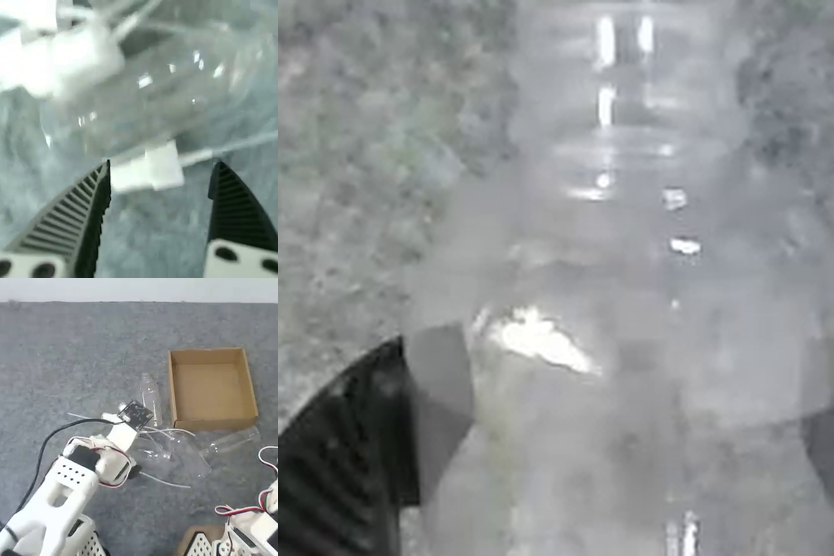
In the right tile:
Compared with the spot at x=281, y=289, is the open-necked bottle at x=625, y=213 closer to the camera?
yes
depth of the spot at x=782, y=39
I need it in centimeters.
12.5
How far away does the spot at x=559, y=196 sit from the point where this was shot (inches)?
4.7
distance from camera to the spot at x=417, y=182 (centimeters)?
13.2
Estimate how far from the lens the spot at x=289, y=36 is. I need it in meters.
0.125
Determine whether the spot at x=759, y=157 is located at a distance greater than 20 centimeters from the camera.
no
